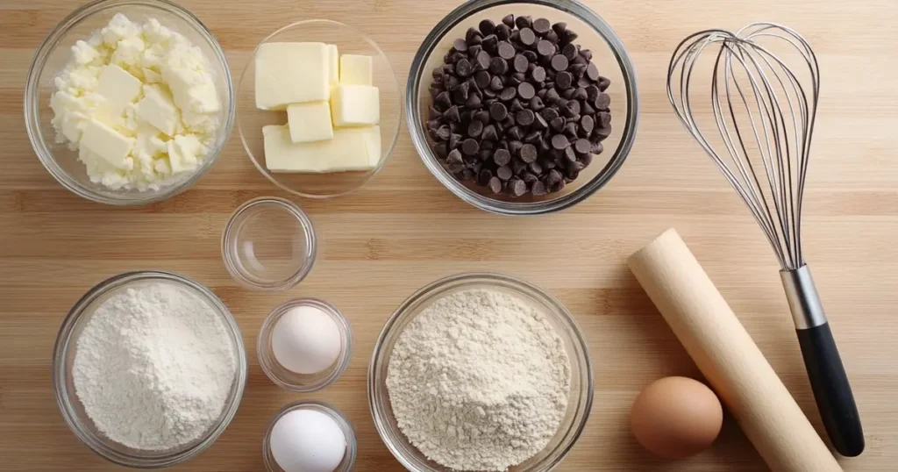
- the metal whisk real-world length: 28.5 centimetres
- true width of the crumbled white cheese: 10.4 centimetres
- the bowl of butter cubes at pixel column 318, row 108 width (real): 10.3 centimetres
